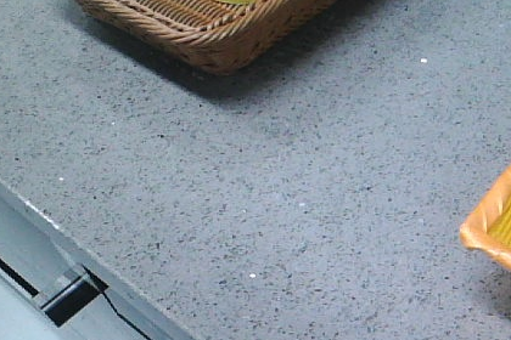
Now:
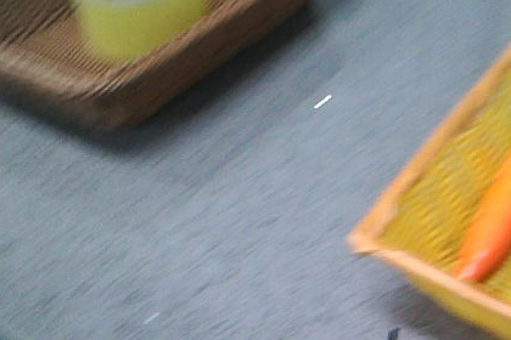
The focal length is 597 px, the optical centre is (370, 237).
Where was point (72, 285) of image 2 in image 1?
[176, 234]
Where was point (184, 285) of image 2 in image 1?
[283, 246]
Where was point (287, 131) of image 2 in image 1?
[388, 91]
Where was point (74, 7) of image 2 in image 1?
out of view
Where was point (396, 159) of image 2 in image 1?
[499, 132]
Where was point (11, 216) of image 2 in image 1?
[117, 156]
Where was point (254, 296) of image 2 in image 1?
[352, 266]
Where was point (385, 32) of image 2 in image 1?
out of view
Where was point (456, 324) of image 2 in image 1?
out of view
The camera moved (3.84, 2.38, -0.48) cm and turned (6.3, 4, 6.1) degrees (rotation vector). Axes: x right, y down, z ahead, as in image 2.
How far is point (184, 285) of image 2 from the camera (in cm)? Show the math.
In image 1: (283, 246)
Lens distortion: small
With the camera's turn undone = (283, 246) rotated by (-6.3, -4, -6.1) degrees = (244, 324)
Parallax in x = 244 − 184 = 60 px
Pixels from centre = 244 − 370 = -126 px
Depth = (focal length × move right − pixels from centre × move ahead) / parallax = (597 × 3.84 − (-126) × (-0.48)) / 60 = (2292.48 − 60.48) / 60 = 2232 / 60 = 37.2 cm
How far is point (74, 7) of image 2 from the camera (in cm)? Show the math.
In image 1: out of view, so can't triangulate
Depth ≈ 60.2 cm
